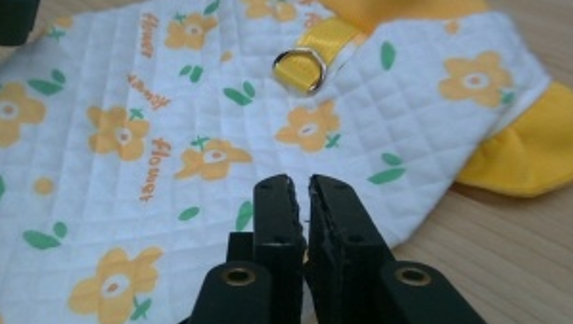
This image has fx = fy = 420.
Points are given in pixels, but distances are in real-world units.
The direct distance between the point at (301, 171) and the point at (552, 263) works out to 92 mm.
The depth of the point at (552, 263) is 143 mm.
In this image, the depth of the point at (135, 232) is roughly 143 mm.
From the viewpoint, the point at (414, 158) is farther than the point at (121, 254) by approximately 21 mm.
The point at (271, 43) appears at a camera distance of 197 mm.
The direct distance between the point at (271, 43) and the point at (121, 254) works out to 116 mm.
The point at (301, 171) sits 164 mm from the camera.
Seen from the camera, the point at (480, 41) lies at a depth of 176 mm.
